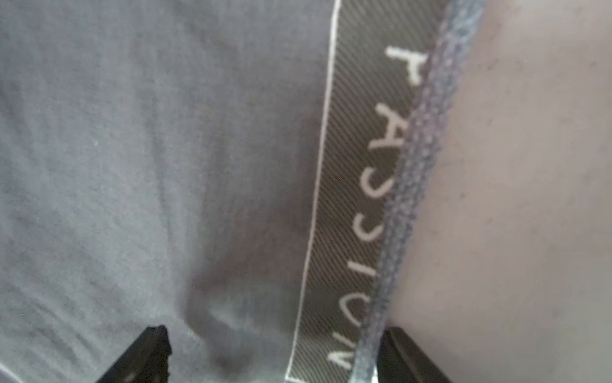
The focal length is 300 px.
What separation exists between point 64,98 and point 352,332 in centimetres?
11.8

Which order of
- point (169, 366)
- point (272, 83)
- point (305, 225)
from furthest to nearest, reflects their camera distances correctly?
point (169, 366) → point (305, 225) → point (272, 83)

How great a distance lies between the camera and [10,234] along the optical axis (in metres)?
0.119

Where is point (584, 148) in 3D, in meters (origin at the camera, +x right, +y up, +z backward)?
(0.068, 0.010, -0.079)

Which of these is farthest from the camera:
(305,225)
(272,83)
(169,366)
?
(169,366)

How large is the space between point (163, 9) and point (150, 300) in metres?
0.097

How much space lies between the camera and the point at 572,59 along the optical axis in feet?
0.248

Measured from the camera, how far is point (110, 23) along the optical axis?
0.259ft

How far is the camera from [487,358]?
0.306ft

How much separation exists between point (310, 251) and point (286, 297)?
0.063 ft

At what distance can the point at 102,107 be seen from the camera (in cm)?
8.7

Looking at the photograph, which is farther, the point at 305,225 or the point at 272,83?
the point at 305,225

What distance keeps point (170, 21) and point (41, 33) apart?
0.051m

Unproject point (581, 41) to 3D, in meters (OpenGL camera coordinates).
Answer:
(0.064, 0.033, -0.074)

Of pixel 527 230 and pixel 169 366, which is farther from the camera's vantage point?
pixel 169 366

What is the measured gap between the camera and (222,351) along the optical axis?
4.56 inches

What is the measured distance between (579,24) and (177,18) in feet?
0.320

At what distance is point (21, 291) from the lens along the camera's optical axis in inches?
5.02

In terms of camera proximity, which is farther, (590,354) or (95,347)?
(95,347)

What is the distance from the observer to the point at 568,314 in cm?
8.6

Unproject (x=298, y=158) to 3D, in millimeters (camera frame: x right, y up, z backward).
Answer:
(-3, 9, -88)

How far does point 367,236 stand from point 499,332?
4.4cm

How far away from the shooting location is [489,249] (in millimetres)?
89
